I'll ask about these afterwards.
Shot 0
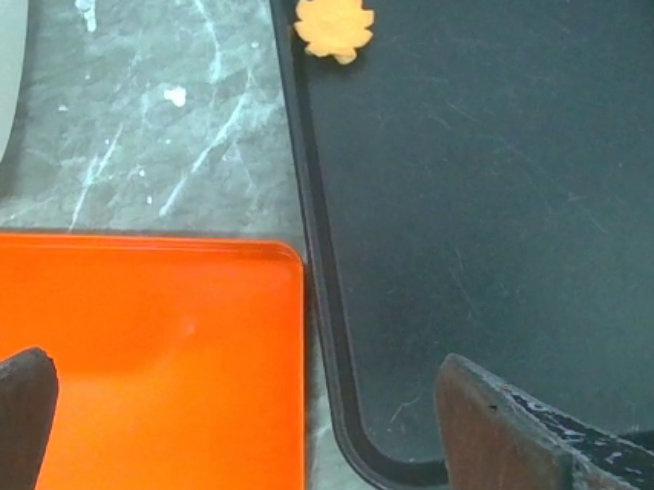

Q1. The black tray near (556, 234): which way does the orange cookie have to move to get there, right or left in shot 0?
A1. right

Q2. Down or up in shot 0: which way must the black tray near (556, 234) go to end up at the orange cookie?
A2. up

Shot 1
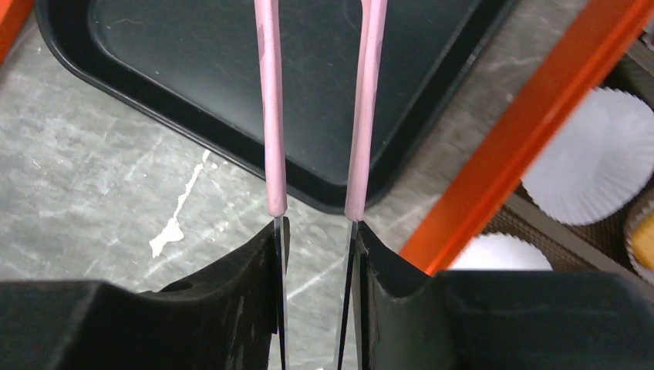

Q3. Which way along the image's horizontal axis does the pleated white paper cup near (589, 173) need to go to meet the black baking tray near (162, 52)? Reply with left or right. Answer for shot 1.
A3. left

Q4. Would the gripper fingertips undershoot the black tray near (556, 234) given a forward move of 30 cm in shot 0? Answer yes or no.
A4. No

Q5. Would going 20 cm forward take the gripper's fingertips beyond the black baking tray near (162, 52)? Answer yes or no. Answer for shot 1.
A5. Yes

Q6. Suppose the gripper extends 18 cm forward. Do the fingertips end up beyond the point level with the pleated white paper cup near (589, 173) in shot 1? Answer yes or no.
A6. Yes

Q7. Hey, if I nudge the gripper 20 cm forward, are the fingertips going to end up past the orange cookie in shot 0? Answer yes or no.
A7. No

